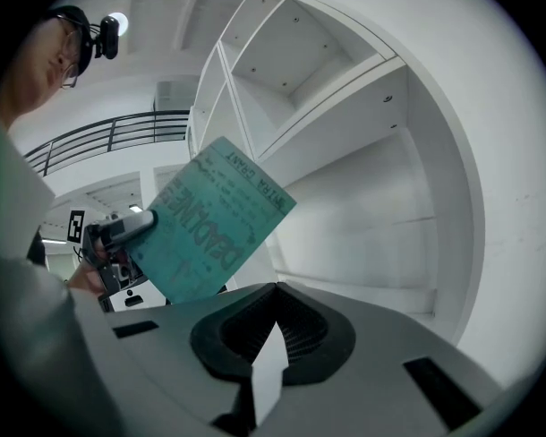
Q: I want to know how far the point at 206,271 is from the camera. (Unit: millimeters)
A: Around 176 millimeters.
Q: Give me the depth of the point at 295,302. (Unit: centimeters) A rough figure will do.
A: Around 8 centimeters.
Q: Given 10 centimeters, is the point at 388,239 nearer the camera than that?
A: No.
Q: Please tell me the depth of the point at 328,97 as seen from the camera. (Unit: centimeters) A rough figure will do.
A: Around 13 centimeters.
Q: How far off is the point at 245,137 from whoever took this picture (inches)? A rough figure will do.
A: Around 11 inches.
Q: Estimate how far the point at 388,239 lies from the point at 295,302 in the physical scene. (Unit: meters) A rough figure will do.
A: Around 0.40 meters.
